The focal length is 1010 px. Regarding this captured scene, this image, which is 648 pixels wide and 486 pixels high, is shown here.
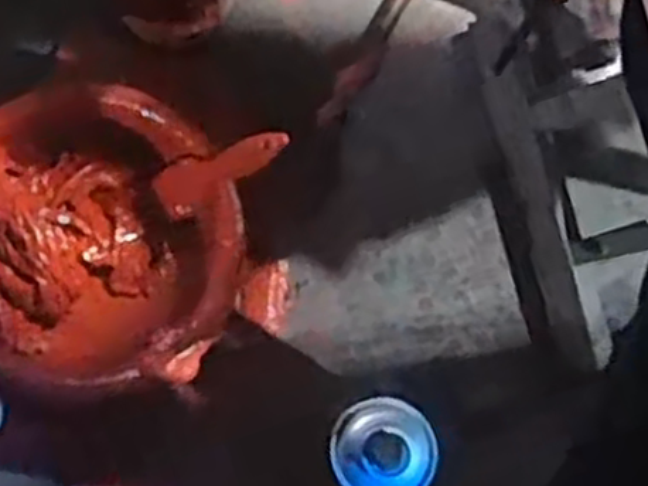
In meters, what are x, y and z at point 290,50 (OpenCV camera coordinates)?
(-0.027, -0.156, 0.812)

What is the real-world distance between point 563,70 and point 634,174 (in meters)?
0.101

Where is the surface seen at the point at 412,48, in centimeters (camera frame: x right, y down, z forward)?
(7.2, -15.9, 82.7)

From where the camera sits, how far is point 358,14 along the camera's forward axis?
82.5cm

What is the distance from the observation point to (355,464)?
61.1 centimetres

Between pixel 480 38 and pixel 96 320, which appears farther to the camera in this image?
pixel 480 38

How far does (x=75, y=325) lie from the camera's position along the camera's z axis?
2.432 feet

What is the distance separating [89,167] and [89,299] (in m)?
0.099

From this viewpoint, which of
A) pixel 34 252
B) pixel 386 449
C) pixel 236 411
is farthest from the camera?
pixel 236 411

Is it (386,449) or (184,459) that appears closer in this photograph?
(386,449)

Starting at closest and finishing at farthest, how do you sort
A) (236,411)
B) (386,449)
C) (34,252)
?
(386,449) → (34,252) → (236,411)

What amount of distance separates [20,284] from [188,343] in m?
0.136

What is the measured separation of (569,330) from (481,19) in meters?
0.259

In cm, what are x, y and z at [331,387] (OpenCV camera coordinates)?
(0.5, 11.3, 79.7)

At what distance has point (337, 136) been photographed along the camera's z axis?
2.670 ft

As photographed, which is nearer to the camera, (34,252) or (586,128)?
(34,252)

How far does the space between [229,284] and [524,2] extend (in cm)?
34.4

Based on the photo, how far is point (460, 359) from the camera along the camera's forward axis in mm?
791

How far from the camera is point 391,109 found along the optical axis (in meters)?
0.823

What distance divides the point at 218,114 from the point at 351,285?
17.3 cm

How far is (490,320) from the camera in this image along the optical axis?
79.5 centimetres

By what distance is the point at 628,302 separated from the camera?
2.625 feet

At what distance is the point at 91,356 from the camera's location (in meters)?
0.741
